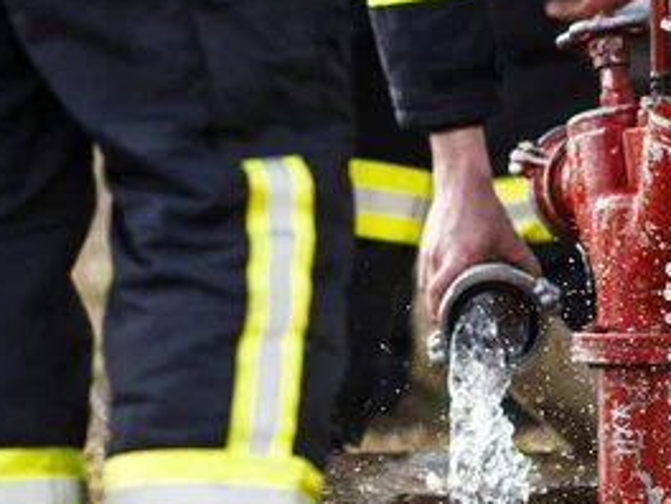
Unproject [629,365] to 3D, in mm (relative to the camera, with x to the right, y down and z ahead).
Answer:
(305, 118, 5316)

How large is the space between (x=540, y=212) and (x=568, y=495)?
39 cm

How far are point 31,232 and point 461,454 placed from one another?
76.6 inches

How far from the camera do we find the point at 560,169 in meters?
5.74

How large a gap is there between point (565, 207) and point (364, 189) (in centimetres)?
127

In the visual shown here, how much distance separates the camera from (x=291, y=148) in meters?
4.02

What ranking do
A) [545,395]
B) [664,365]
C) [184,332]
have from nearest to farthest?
1. [184,332]
2. [664,365]
3. [545,395]

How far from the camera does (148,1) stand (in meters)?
3.97

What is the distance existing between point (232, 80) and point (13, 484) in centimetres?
42

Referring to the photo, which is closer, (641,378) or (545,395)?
(641,378)

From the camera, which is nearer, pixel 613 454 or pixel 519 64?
pixel 613 454

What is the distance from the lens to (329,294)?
13.4ft

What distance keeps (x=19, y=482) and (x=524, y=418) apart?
3.69 m

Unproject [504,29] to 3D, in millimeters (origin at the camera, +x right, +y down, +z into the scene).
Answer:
(248, -326, 7475)

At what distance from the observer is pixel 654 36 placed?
542cm

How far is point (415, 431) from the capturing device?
814 centimetres

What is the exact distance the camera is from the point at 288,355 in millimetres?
3987

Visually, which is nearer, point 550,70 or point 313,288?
point 313,288

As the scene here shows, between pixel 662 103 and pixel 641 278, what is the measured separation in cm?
19

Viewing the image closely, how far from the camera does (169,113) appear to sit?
3959 mm

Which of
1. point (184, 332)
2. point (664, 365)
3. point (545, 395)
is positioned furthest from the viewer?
point (545, 395)

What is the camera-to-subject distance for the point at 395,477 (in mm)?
6050

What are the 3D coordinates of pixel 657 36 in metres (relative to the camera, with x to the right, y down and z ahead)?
(0.34, -0.23, 5.42)
